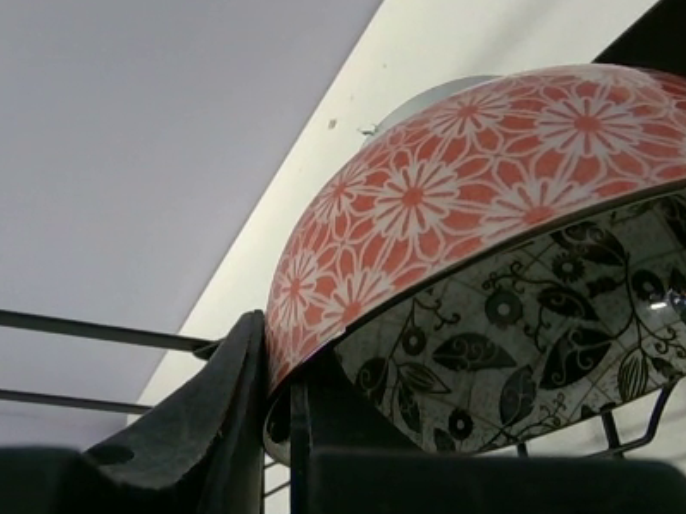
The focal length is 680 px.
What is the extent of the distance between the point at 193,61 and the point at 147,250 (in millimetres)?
242

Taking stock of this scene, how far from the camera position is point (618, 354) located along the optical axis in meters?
0.179

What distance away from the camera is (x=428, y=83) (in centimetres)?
36.6

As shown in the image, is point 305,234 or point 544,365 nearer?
point 305,234

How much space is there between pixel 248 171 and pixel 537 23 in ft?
1.052

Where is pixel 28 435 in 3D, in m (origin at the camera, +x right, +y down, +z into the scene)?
(-0.465, 0.264, 0.970)

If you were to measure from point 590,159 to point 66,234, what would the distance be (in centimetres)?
59.6

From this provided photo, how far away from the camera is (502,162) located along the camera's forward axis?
0.100 m

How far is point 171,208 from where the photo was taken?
600mm

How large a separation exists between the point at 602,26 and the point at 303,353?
0.212 meters

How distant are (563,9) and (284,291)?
0.215 meters

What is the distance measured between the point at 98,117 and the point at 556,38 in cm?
35.0

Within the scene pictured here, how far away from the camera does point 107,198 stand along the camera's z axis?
22.73 inches

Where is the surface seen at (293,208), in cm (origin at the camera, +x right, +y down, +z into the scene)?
(-3.9, -3.7, 51.5)

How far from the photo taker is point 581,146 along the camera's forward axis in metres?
0.099

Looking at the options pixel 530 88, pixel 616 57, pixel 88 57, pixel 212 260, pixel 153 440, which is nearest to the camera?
pixel 153 440

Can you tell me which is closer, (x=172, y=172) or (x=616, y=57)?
(x=616, y=57)

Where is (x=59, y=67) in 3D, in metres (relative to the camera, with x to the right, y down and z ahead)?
(-0.198, -0.132, 0.456)

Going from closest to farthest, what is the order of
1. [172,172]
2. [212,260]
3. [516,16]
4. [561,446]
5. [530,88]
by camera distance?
[530,88] < [561,446] < [516,16] < [172,172] < [212,260]

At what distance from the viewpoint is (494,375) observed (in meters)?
0.181

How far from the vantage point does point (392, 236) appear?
0.334 feet

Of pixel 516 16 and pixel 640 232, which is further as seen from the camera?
pixel 516 16

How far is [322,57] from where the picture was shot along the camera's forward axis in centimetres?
47.3
